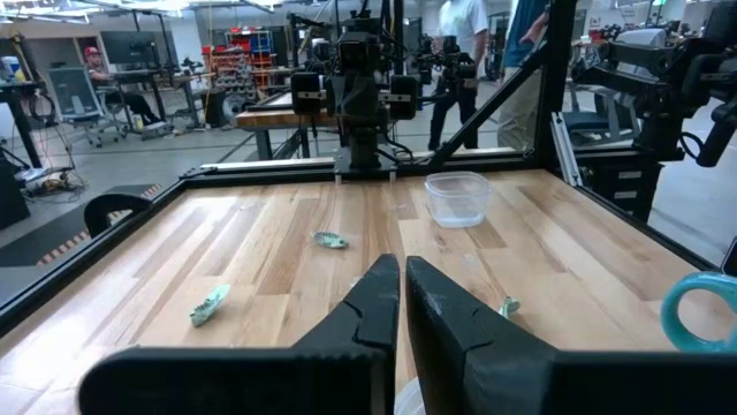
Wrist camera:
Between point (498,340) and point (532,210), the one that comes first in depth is point (498,340).
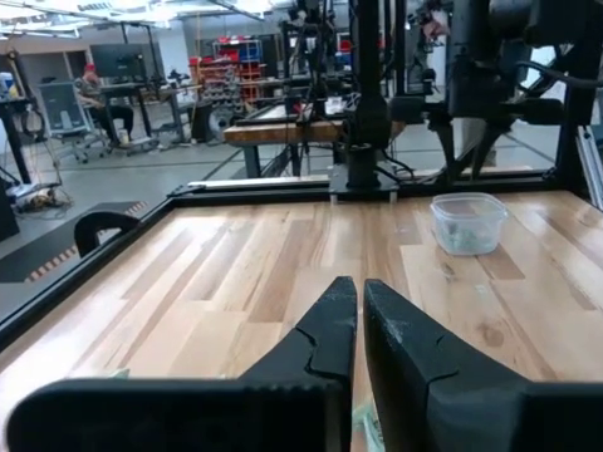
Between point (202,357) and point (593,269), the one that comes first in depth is point (202,357).
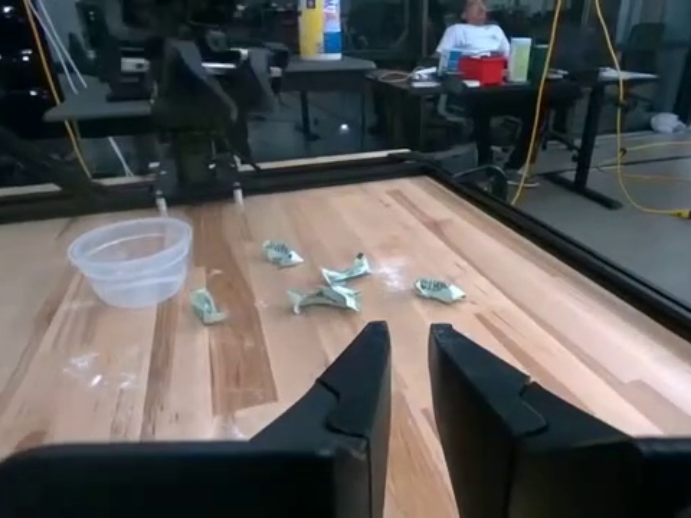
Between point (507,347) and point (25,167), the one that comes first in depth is point (507,347).
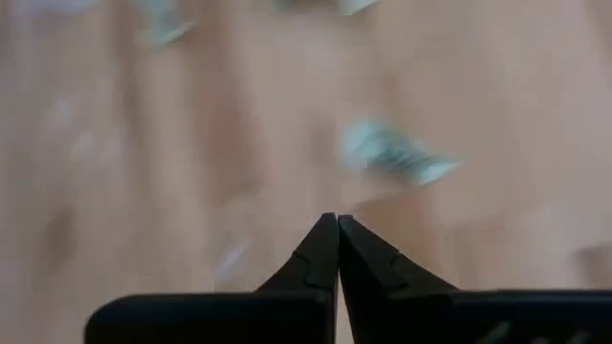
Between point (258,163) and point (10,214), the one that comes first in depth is point (258,163).
